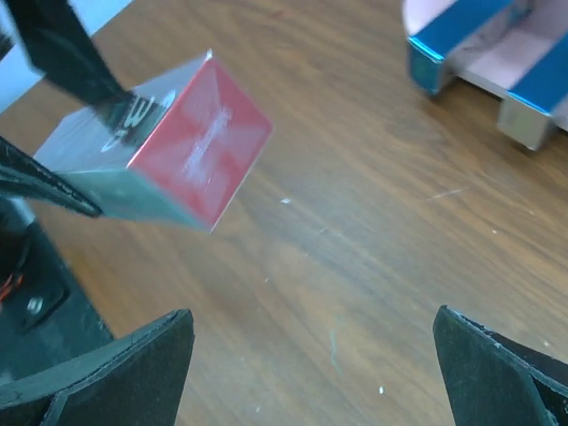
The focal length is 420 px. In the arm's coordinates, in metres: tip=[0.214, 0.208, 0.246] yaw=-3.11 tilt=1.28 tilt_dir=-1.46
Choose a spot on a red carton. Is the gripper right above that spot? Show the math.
Red carton: pixel (165, 152)
Spot straight below the gripper: (379, 389)
Offset right in the picture ~ -0.047 m
Offset up in the picture ~ 0.055 m
Picture right, in the arm's axes = (cos(yaw), sin(yaw)) = (cos(-3.11), sin(-3.11)) = (-1.000, -0.032)
Picture up, in the arm's axes = (-sin(yaw), cos(yaw)) = (0.032, -1.000)
Move = offset right * picture right + offset up * picture up = -0.047 * (-1.000, -0.032) + 0.055 * (0.032, -1.000) = (0.049, -0.053) m
New position = tip + move = (0.214, 0.208) + (0.049, -0.053) = (0.263, 0.155) m
Length of the move = sqrt(0.049**2 + (-0.053)**2) = 0.072 m
Lined up (within 0.02 m)? 0.072 >= 0.02, so no
